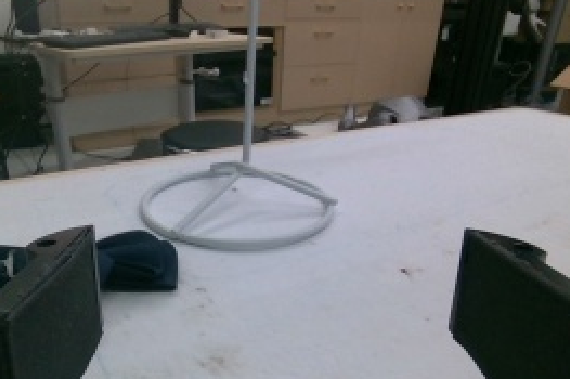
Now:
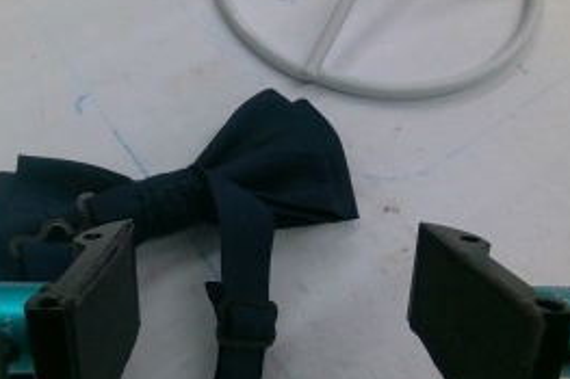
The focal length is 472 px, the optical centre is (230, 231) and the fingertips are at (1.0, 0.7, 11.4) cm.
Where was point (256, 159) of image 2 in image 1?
[123, 248]
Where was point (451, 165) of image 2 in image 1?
[249, 275]
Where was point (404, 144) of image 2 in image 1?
[223, 265]
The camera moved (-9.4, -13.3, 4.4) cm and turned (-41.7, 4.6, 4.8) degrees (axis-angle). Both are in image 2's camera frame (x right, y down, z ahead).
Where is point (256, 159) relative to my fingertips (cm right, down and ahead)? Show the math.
Match in image 1: (123, 248)
Lens distortion: small
With the camera's turn undone = (123, 248) rotated by (41.7, -4.6, -4.8) degrees = (27, -149)
Disparity in y = -149 - 159 = -308 px
Pixels from centre = -149 - 231 = -380 px
Depth = (focal length * move down - pixels from centre * move ahead) / disparity = (472 * (-13.3) - (-380) * 4.4) / (-308) = (-6277.6 - (-1672)) / (-308) = -4605.6 / (-308) = 15.0 cm
Right of the camera = (x - centre x) * depth / focal length = (256 - 230) * 15.0 / 472 = 0.8 cm
Down from the camera = (y - centre y) * depth / focal length = (159 - 231) * 15.0 / 472 = -2.3 cm
From the fingertips = (right, down, depth) - fingertips = (0.8, -2.3, 15.0) - (1.0, 0.7, 11.4) = (-0.2, -3.0, 3.6) cm
Is that point where the fingertips would close? no
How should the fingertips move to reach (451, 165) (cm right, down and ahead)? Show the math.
Match in image 1: (249, 275)
Lens distortion: small
With the camera's turn undone = (249, 275) rotated by (41.7, -4.6, -4.8) degrees = (196, -117)
Disparity in y = -117 - 165 = -282 px
Pixels from centre = -117 - 231 = -348 px
Depth = (focal length * move down - pixels from centre * move ahead) / disparity = (472 * (-13.3) - (-348) * 4.4) / (-282) = (-6277.6 - (-1531.2)) / (-282) = -4746.4 / (-282) = 16.8 cm
Right of the camera = (x - centre x) * depth / focal length = (451 - 230) * 16.8 / 472 = 7.9 cm
Down from the camera = (y - centre y) * depth / focal length = (165 - 231) * 16.8 / 472 = -2.3 cm
From the fingertips = (right, down, depth) - fingertips = (7.9, -2.3, 16.8) - (1.0, 0.7, 11.4) = (6.9, -3.0, 5.4) cm
Is that point where the fingertips would close? no
